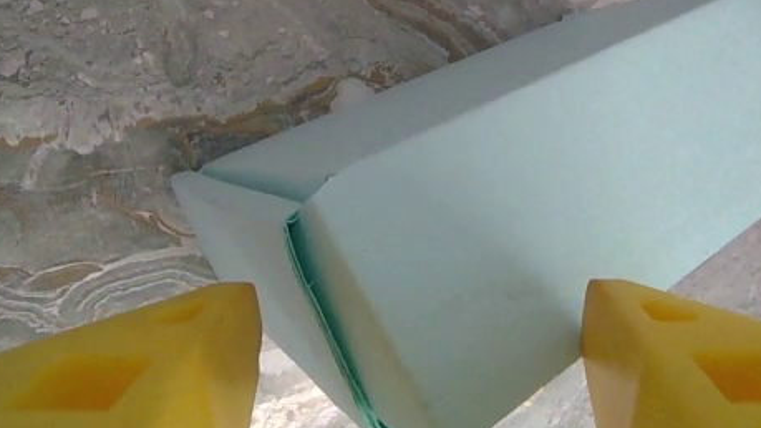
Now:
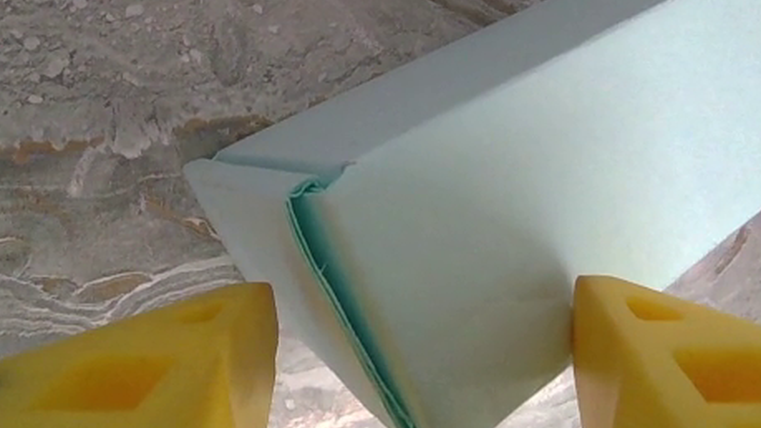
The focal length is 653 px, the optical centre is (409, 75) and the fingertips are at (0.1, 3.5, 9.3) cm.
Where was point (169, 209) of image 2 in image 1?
[120, 203]
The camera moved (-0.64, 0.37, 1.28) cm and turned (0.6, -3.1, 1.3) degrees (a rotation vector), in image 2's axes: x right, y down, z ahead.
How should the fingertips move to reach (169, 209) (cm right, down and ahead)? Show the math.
Match in image 1: (120, 203)
Lens distortion: small
Corrected for the turn = (120, 203) rotated by (-0.6, 3.1, -1.3) degrees = (164, 213)
Shift in x = 164 − 169 = -5 px, too small to triangulate
Depth by eye ≈ 16.6 cm
Right of the camera = (x − centre x) × depth / focal length = (169 − 409) × 16.6 / 653 = -6.1 cm
Down from the camera = (y − centre y) × depth / focal length = (209 − 75) × 16.6 / 653 = 3.4 cm
Offset = (right, down, depth) − fingertips = (-6.1, 3.4, 16.6) − (0.1, 3.5, 9.3) = (-6.2, -0.1, 7.3) cm
Between the fingers? no
